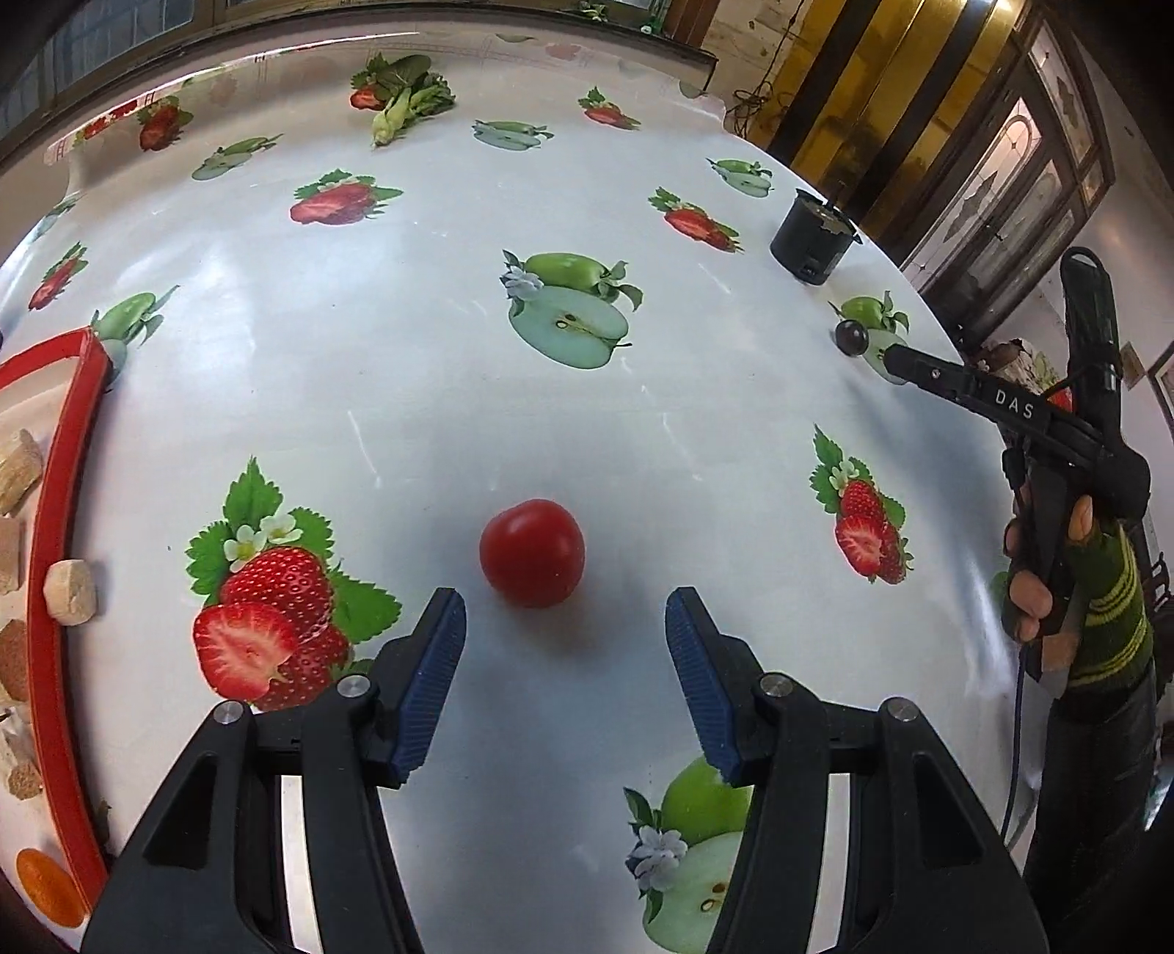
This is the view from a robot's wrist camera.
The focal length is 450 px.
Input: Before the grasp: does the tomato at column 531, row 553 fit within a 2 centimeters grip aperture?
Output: No
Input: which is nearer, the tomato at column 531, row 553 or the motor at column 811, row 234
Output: tomato
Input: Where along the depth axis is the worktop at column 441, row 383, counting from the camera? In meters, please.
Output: 0.176
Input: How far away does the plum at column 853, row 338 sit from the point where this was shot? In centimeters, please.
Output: 26.1
